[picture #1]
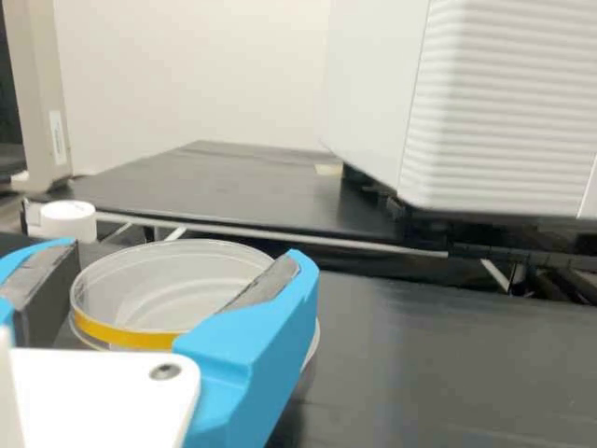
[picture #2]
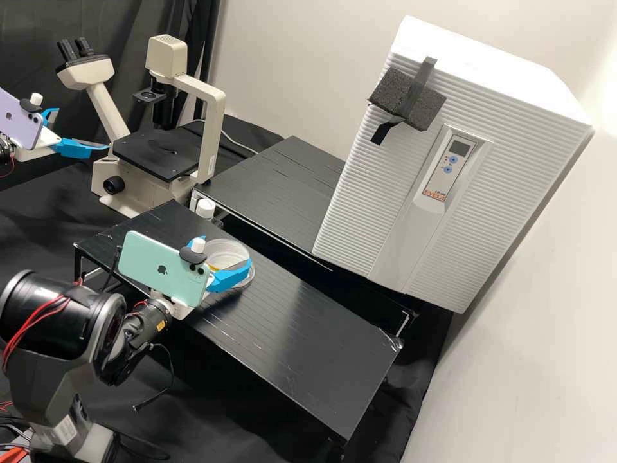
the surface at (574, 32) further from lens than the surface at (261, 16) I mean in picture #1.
No
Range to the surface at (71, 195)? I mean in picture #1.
412 mm
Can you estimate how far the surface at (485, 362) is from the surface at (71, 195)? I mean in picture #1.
386 mm
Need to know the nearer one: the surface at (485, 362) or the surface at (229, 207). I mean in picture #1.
The surface at (485, 362)
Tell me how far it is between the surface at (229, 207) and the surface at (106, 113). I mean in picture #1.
844 mm
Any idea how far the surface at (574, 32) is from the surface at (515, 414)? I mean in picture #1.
242 mm
